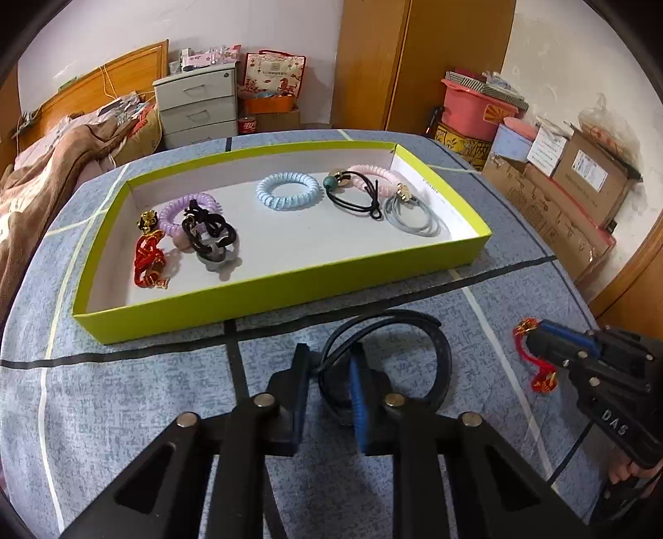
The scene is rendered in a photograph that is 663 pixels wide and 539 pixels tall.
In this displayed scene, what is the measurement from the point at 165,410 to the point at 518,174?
0.779 metres

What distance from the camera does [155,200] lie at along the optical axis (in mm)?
190

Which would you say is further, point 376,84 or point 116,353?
point 376,84

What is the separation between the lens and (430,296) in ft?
0.513

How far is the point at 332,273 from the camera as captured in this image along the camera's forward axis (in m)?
0.127

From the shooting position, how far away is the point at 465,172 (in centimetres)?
29.0

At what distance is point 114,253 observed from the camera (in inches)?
5.57

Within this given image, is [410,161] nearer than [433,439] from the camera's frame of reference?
No

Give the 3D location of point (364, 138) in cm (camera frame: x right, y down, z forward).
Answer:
(5.1, -20.2, 30.7)

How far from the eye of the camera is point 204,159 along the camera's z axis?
0.188 metres

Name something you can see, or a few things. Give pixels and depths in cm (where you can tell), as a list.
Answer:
- green tray [289,290]: 12.6 cm
- springy black band [431,344]

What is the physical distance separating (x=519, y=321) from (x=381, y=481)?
14.9 cm

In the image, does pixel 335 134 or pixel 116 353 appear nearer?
pixel 116 353

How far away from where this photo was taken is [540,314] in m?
0.156

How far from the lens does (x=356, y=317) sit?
0.443ft

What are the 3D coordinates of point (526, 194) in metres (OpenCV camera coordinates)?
(0.507, -0.233, 0.474)

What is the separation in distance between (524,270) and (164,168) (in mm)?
339

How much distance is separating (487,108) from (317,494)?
1124mm
